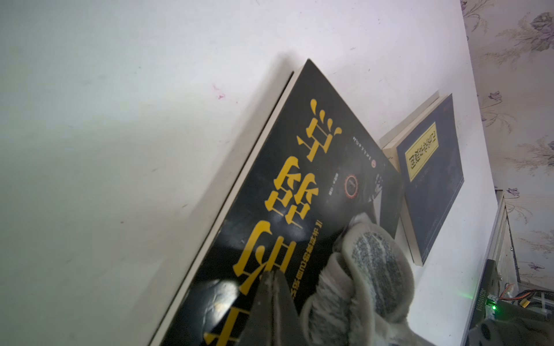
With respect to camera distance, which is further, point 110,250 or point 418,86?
point 418,86

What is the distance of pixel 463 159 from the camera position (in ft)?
1.04

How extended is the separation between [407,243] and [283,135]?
7.46 inches

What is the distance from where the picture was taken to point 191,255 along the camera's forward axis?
87 millimetres

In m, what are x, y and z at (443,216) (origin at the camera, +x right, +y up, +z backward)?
(0.208, -0.053, -0.240)

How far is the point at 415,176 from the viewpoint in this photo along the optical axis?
0.20 m

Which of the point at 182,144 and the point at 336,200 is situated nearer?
the point at 182,144

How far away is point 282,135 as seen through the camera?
0.10 meters

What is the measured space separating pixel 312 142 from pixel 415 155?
5.80 inches

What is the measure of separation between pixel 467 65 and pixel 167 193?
498 mm

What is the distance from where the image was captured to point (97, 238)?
0.230 feet

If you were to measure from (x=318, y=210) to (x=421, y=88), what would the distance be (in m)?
0.22

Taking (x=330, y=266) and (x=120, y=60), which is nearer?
(x=120, y=60)

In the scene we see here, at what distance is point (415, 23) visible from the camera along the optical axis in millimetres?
222

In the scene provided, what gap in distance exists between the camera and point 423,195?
0.21m

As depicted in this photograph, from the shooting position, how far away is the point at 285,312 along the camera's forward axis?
0.223 ft

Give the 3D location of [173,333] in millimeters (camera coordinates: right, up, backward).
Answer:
(-39, -59, -75)
